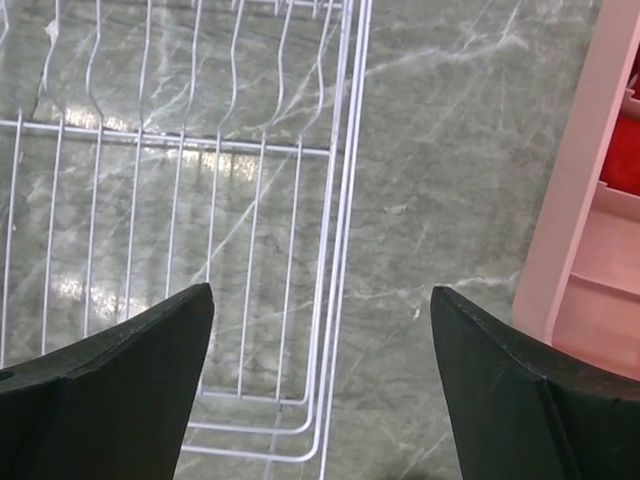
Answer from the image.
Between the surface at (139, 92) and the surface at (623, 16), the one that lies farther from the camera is the surface at (139, 92).
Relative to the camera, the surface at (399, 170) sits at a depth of 36.0 cm.
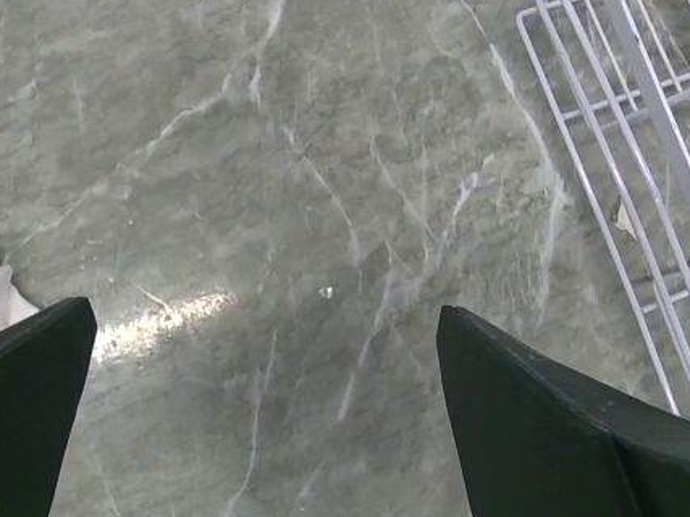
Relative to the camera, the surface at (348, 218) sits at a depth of 34.6 cm.
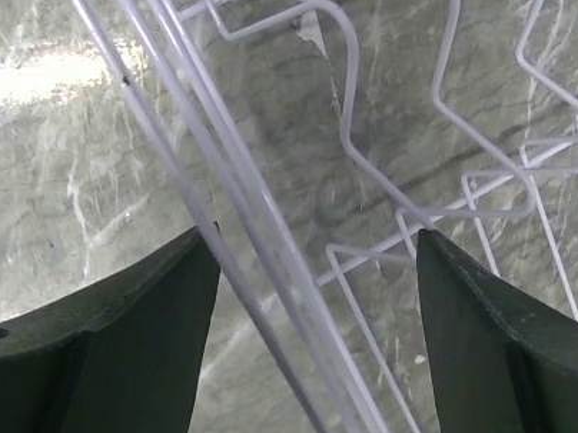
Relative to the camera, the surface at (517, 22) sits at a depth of 23.4 cm.
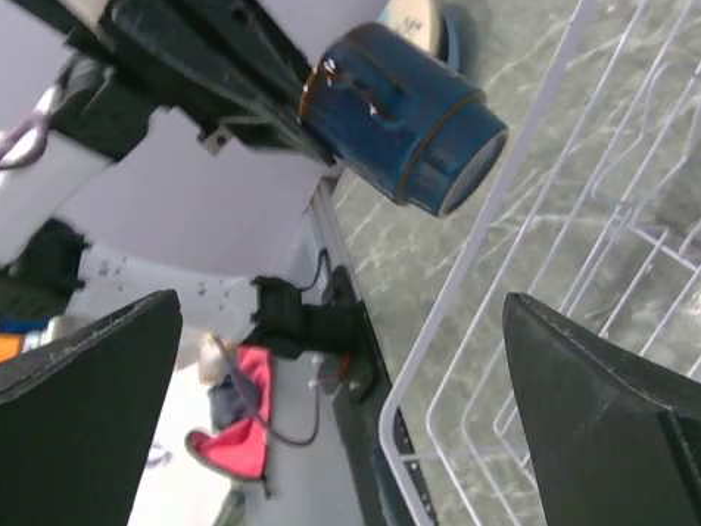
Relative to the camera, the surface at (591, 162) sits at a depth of 44.2 cm.
